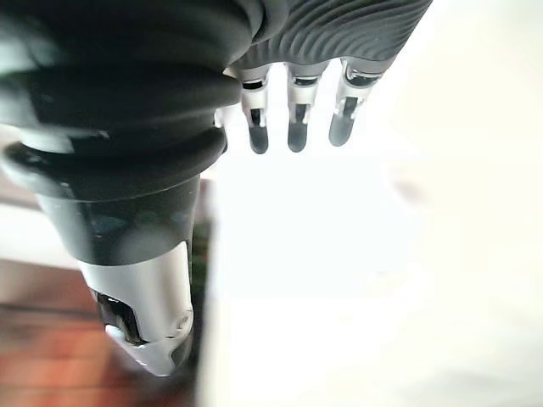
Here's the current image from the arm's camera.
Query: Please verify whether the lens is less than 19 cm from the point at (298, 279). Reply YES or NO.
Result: NO
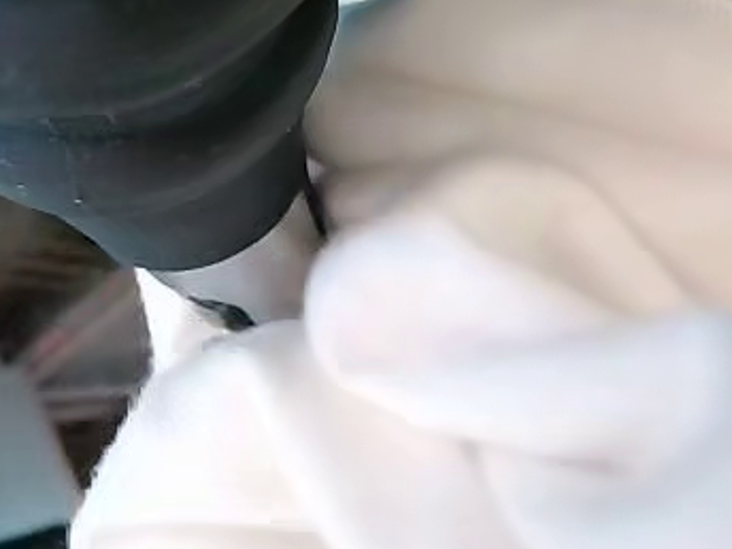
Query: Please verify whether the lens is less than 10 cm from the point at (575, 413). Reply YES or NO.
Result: YES
